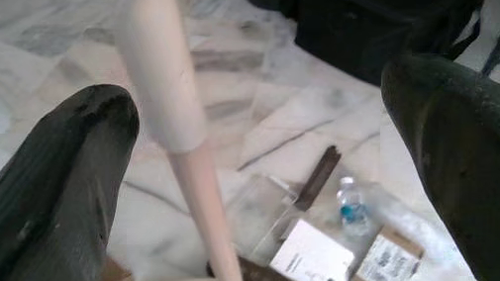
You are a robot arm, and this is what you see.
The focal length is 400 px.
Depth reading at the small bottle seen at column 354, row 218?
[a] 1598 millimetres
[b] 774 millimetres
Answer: b
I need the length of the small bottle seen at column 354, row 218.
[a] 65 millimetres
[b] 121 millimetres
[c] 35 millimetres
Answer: b
